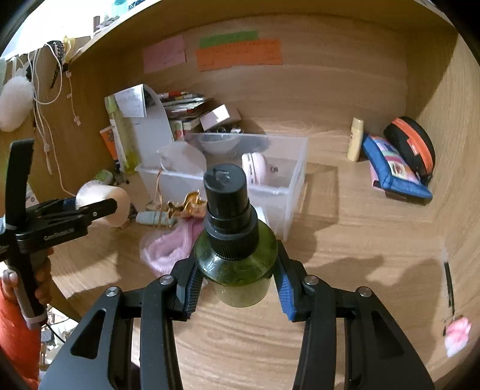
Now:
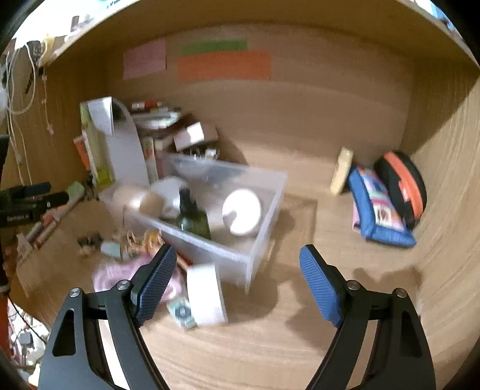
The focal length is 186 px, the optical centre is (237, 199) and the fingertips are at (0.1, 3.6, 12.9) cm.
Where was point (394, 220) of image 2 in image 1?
[408, 174]
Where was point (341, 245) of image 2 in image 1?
[364, 199]
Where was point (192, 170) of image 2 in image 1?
[220, 145]
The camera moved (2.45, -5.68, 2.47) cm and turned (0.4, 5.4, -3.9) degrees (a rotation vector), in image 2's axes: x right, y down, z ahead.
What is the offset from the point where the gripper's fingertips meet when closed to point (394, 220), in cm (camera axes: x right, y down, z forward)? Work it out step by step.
Match in image 1: (408, 174)
Lens distortion: too large to triangulate
Estimated depth ≈ 21.6 cm
Right of the camera ≈ 25.0 cm
Down from the camera ≈ 3.3 cm
From the fingertips = (right, down, depth) - fingertips = (25.0, 3.3, 21.6) - (0.1, 3.6, 12.9) = (24.9, -0.3, 8.7) cm
If I closed now, would that point be between the fingertips? no
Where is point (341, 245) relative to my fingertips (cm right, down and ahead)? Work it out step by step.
Match in image 1: (364, 199)
Lens distortion: too large to triangulate
Estimated depth ≈ 25.7 cm
Right of the camera ≈ 16.6 cm
Down from the camera ≈ 7.3 cm
From the fingertips = (right, down, depth) - fingertips = (16.6, 7.3, 25.7) - (0.1, 3.6, 12.9) = (16.5, 3.7, 12.8) cm
If I closed now, would that point be between the fingertips? no
